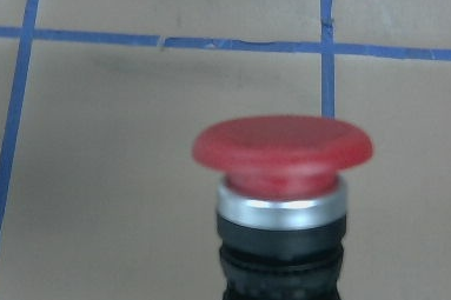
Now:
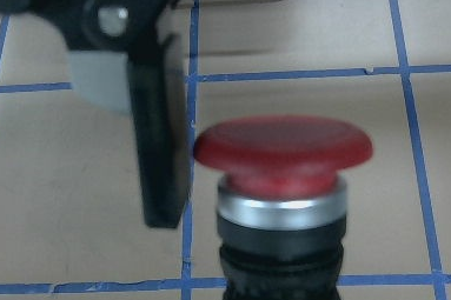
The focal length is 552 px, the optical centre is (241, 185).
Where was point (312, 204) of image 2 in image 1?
moved
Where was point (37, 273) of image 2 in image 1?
[140, 24]
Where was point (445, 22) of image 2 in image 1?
out of view
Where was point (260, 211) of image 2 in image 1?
moved
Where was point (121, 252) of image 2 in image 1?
[246, 7]
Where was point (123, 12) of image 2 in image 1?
out of view
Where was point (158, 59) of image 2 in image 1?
moved
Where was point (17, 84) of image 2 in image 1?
out of view
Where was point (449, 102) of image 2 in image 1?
out of view
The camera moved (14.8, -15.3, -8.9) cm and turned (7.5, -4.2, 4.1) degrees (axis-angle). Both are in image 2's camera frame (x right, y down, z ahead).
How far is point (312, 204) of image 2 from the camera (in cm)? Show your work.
Same point in image 1: it moved, so can't triangulate
Depth by eye ≈ 11.3 cm
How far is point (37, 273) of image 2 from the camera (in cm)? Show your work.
Same point in image 1: (140, 24)
Lens distortion: small
With the camera's turn undone = (140, 24) rotated by (-7.5, 4.2, -4.1) degrees = (175, 107)
Shift in y = 107 − 273 = -166 px
Pixels from centre = 107 − 185 = -78 px
Depth = (focal length × move down − pixels from centre × move ahead) ÷ shift = (552 × (-15.3) − (-78) × (-8.9)) ÷ (-166) = (-8445.6 − 694.2) ÷ (-166) = -9139.8 ÷ (-166) = 55.1 cm
